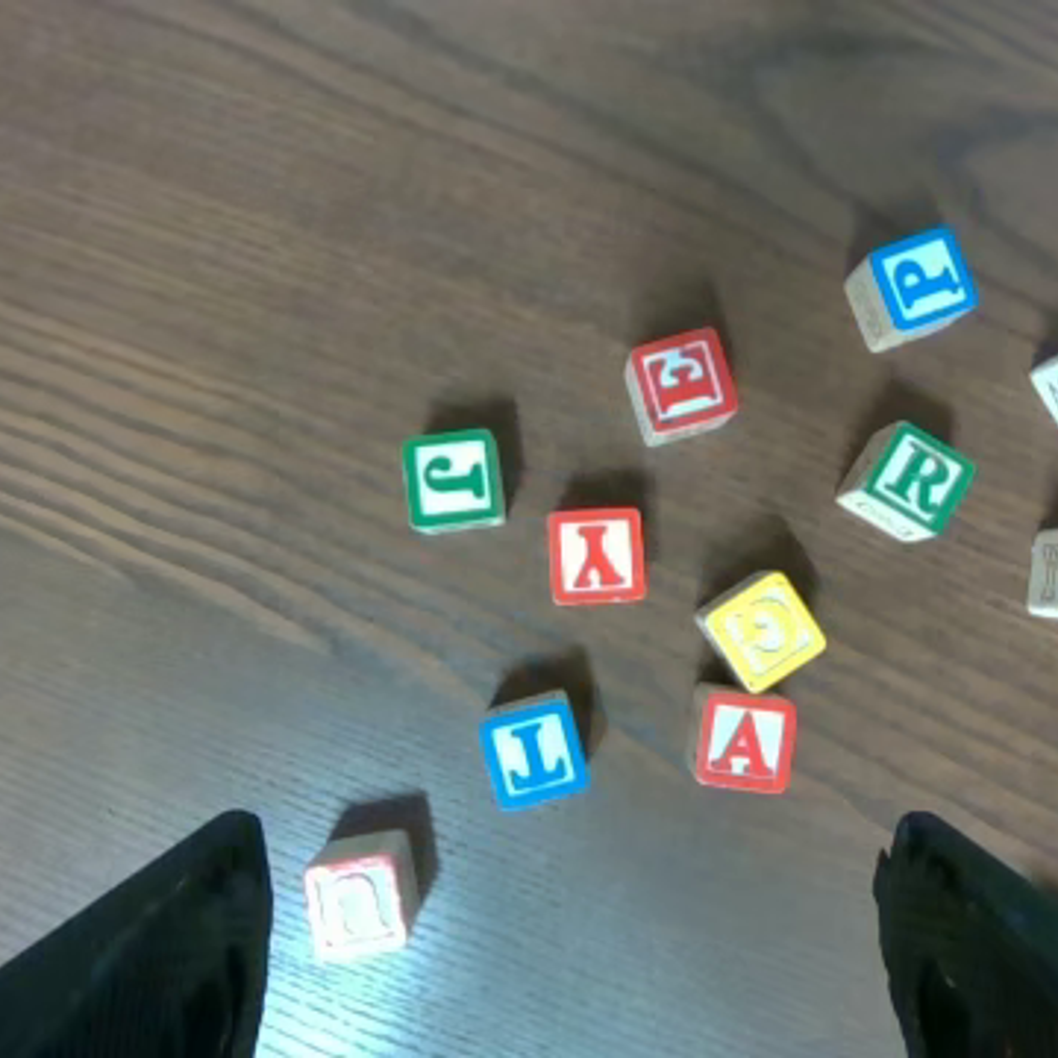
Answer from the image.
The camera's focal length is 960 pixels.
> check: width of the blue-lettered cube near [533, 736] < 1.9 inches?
yes
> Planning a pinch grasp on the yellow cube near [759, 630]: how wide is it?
Somewhere near 1.2 inches.
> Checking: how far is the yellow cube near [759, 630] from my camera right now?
That's 12.3 inches.
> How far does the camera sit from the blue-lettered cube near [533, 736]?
Somewhere near 12.2 inches.
